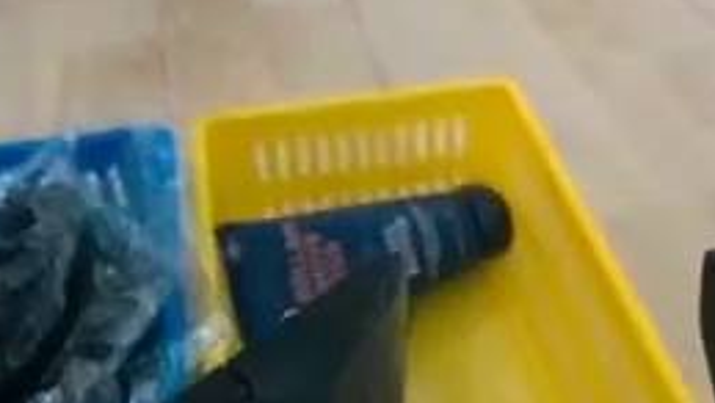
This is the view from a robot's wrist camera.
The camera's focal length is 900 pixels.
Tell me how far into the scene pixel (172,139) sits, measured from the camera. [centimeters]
28.8 cm.
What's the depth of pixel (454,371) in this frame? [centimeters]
29.1 cm.
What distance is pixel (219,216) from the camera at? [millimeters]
313 mm.
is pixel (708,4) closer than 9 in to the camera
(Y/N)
N.
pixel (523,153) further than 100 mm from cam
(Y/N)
Y.
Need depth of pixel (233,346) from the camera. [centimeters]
23.1 cm.
